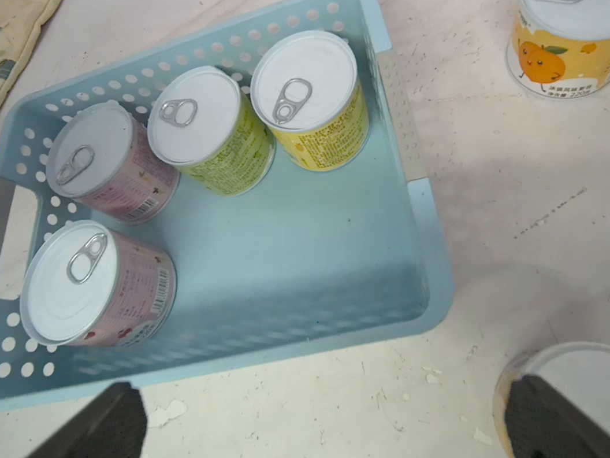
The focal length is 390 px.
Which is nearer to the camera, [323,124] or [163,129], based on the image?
[323,124]

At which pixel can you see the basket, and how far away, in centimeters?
(253, 355), 19.0 centimeters

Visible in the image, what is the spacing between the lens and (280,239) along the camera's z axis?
29.6 cm

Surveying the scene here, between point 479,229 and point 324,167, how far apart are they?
11.6 centimetres

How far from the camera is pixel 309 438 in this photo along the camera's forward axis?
25.6 centimetres

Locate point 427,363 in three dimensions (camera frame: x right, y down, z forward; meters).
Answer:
(0.075, 0.074, 0.244)

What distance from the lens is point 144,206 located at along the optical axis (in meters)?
0.323

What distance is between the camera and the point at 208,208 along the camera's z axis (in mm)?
324

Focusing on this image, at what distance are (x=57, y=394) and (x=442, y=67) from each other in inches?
12.54

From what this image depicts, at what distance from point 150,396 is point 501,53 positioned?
1.153 ft

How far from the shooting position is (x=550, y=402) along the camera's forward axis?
8.4 cm

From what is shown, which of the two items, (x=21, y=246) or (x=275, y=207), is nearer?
(x=275, y=207)

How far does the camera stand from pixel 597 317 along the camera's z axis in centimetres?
22.2

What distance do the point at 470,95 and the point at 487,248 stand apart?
0.111m

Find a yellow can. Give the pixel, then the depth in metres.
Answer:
[305, 88], 0.253 metres

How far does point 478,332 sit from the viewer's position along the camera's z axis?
0.786 feet

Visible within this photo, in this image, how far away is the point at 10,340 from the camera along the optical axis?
284mm

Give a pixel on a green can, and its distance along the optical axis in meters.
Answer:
(193, 114), 0.276 meters

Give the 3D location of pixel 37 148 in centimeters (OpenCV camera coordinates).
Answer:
(-21.6, -6.2, 31.9)

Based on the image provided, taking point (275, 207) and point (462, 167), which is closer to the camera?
point (462, 167)

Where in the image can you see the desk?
(553, 211)

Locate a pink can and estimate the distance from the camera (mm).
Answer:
[70, 286], 268 mm
